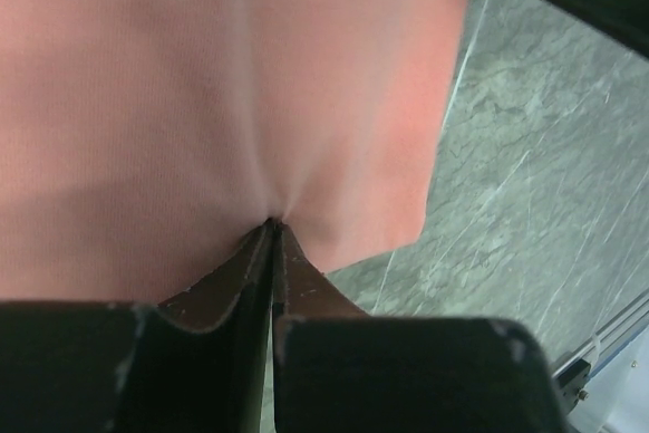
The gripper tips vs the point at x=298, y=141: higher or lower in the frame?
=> lower
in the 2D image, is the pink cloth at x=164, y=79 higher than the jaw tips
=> yes
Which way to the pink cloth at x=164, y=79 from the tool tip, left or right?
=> left
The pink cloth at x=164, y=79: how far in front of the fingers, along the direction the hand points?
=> around 0.8 centimetres
